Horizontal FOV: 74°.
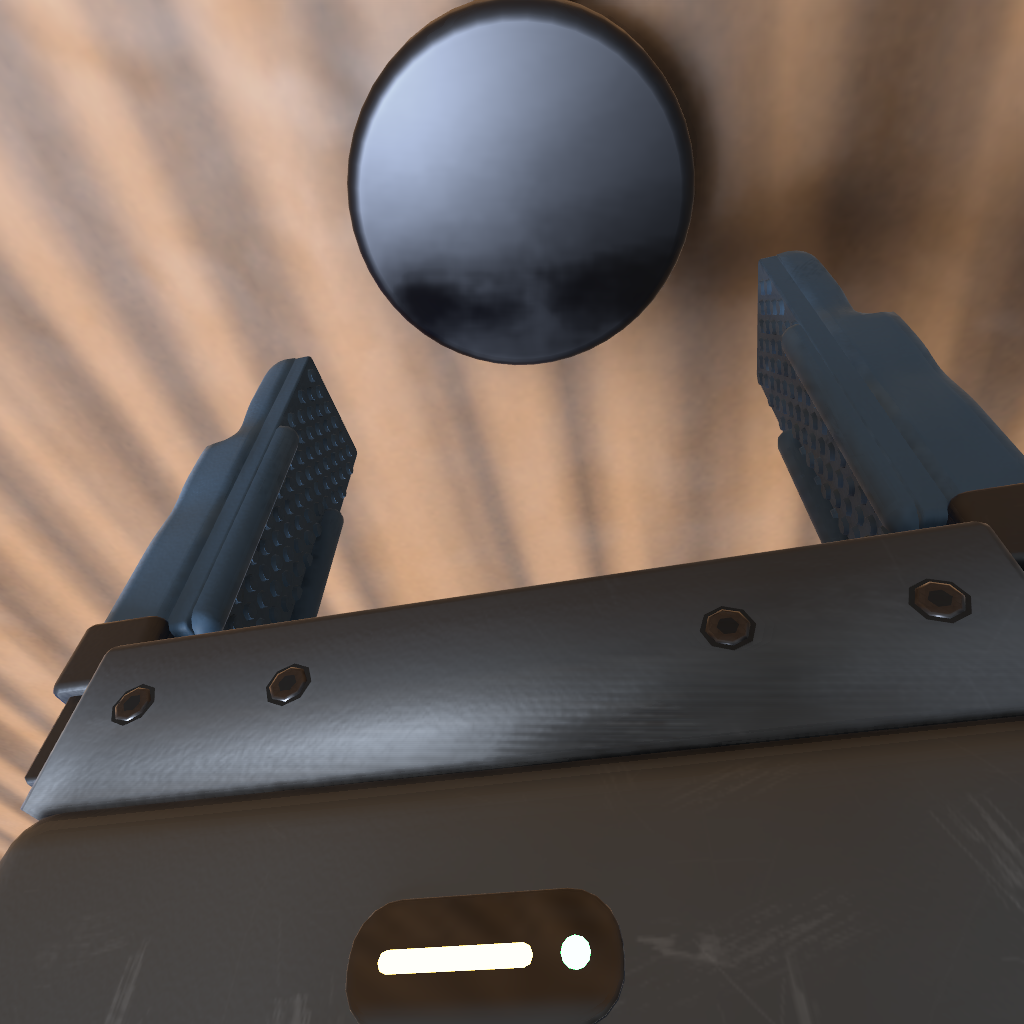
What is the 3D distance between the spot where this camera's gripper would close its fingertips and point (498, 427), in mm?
112

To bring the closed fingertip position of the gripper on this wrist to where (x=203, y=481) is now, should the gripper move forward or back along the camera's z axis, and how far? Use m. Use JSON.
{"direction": "back", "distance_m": 0.031}

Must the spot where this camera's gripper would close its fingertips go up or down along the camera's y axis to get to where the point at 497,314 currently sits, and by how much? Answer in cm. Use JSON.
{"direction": "up", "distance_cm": 2.4}

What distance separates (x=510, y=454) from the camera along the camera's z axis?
27.0cm

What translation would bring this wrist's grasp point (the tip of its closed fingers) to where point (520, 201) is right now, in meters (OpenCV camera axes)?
(-0.003, -0.047, 0.022)

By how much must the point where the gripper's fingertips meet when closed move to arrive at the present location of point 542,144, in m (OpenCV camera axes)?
(0.002, -0.056, 0.013)

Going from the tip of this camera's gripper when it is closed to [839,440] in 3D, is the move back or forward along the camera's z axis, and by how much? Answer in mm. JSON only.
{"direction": "back", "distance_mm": 56}

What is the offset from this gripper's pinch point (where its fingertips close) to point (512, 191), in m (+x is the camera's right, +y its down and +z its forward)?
(-0.005, -0.048, 0.020)

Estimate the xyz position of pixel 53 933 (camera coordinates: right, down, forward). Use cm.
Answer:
(-3.7, 3.4, 5.4)

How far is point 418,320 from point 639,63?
0.274ft

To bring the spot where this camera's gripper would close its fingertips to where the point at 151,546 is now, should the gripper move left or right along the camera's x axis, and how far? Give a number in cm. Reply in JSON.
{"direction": "left", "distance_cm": 6.3}

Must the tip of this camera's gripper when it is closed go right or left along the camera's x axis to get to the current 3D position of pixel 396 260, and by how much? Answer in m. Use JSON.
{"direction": "left", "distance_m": 0.036}

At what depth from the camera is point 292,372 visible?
14.4 centimetres

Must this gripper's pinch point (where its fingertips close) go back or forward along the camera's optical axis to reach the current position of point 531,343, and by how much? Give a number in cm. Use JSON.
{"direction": "forward", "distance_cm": 4.8}

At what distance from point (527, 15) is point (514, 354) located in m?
0.08

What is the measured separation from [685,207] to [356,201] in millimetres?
84

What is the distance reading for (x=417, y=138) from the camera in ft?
0.53

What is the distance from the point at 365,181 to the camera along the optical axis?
169mm

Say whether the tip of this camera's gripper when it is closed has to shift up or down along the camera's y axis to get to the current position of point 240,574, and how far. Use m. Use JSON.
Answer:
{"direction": "down", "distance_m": 0.042}

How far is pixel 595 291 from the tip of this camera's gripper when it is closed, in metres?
0.05
